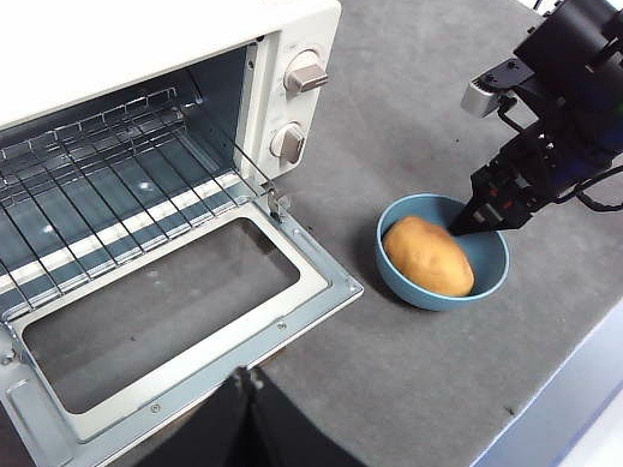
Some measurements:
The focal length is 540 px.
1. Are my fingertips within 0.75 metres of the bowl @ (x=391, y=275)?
yes
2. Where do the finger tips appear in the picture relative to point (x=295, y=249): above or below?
below
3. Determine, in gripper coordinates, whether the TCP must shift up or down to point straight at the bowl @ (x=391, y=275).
down
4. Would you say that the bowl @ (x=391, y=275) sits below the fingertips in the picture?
no
